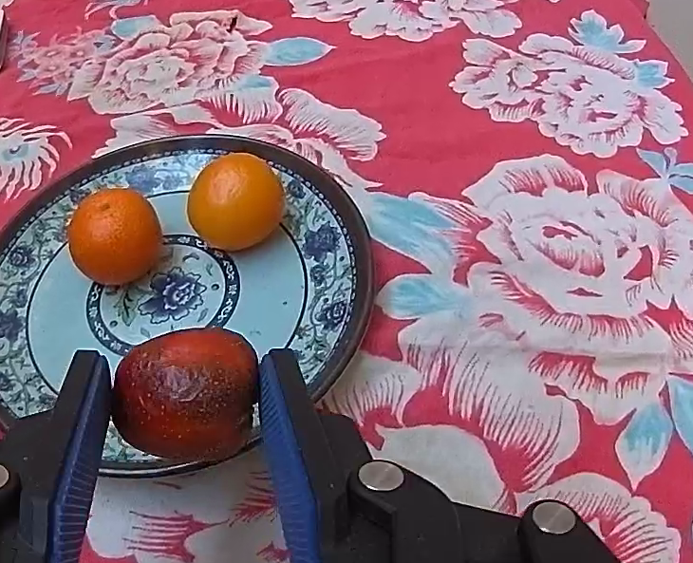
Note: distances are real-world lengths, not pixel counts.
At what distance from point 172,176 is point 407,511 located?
0.636 feet

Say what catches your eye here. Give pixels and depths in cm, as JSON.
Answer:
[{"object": "blue-patterned plate", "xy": [310, 329], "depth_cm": 19.0}]

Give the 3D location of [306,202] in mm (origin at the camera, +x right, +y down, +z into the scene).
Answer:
(-15, -30, 221)

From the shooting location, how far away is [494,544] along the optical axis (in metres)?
0.08

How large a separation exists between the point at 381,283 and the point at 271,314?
0.129ft

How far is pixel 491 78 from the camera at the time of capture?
0.29m

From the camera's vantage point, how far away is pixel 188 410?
0.361 feet

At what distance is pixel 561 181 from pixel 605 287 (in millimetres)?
57

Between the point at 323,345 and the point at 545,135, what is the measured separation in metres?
0.15

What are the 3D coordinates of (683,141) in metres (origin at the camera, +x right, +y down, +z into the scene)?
(0.177, -0.062, 0.257)

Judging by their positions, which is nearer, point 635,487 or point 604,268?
point 635,487

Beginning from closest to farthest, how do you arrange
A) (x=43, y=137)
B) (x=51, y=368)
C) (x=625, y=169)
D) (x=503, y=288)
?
(x=51, y=368)
(x=503, y=288)
(x=625, y=169)
(x=43, y=137)

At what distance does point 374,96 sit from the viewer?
0.28m

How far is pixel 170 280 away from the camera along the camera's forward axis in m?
0.21

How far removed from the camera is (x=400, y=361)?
18.6 centimetres

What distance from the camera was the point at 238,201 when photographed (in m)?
0.20

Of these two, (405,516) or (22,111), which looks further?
(22,111)

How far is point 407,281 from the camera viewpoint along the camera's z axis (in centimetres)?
20.5
